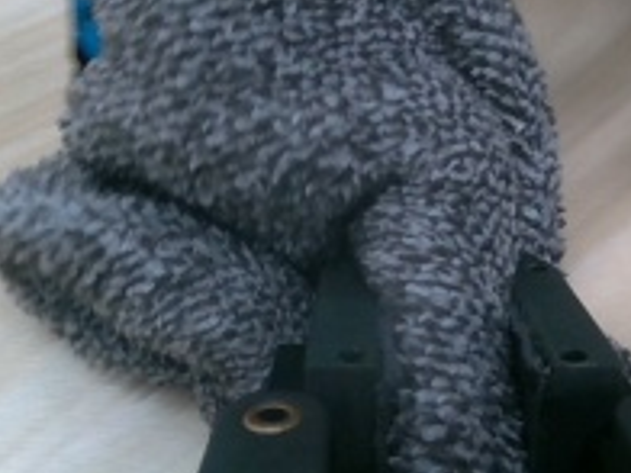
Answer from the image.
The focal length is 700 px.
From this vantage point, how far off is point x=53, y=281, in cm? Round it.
About 9 cm.
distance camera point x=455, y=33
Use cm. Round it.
About 9 cm.
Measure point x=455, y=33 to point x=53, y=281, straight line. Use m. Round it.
About 0.06 m.
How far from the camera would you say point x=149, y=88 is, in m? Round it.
About 0.09 m.
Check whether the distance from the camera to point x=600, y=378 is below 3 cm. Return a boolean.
False
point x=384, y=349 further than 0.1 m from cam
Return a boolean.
False
